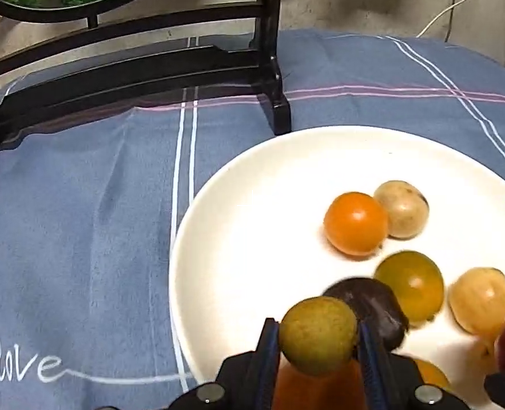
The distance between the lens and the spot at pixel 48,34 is 0.807 m.
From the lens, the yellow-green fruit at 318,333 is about 0.100 m away.
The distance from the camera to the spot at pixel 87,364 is 0.169 m.
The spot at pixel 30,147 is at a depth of 0.321 m.
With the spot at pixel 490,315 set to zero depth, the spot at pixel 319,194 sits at 0.096 m.
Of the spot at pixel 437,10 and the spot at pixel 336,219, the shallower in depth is the spot at pixel 336,219.
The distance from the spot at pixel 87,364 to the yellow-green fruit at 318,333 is 0.144 m.
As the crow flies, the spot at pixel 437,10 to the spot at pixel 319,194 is 1.001 m.
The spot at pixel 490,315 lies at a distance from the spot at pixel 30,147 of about 0.424 m.
